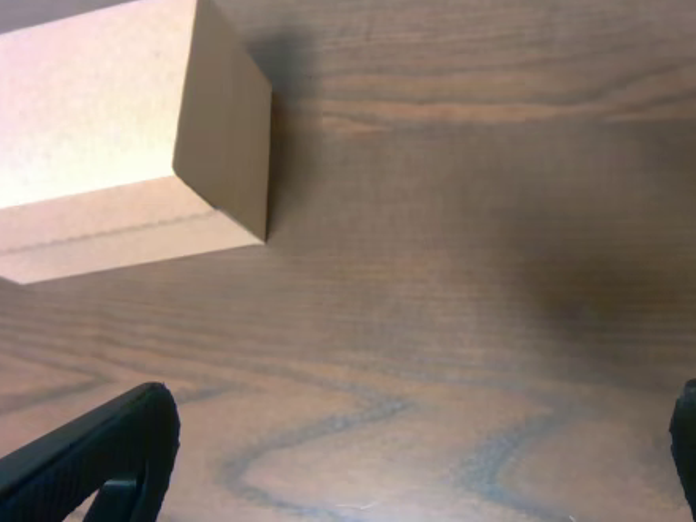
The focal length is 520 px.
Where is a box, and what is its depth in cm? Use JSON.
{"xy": [95, 111], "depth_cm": 27.6}
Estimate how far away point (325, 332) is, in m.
0.306
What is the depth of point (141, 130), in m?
0.264
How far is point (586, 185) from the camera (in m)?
0.308
